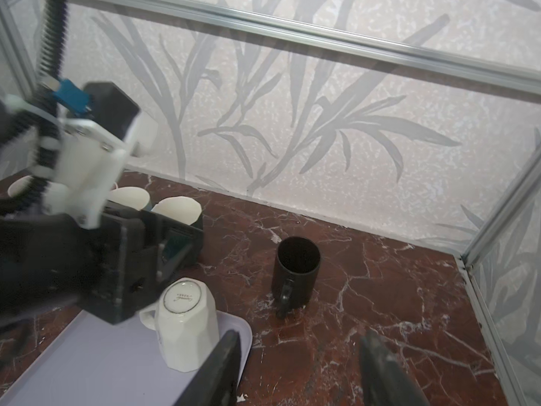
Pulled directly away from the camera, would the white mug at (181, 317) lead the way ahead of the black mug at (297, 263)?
no
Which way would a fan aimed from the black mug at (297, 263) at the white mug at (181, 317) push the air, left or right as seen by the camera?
left
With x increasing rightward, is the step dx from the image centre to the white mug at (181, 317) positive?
no
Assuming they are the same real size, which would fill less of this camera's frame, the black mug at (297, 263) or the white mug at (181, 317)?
the black mug
